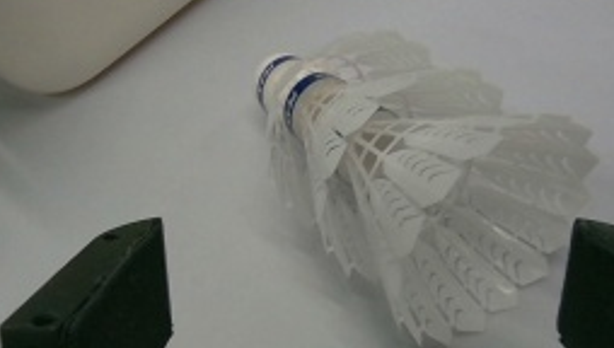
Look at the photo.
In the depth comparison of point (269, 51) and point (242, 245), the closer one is point (242, 245).
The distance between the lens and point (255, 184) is 20.0 cm.
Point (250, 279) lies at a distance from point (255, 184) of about 4.1 cm.
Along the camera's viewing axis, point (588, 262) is 8.8 cm out.
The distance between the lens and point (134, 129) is 24.2 cm.
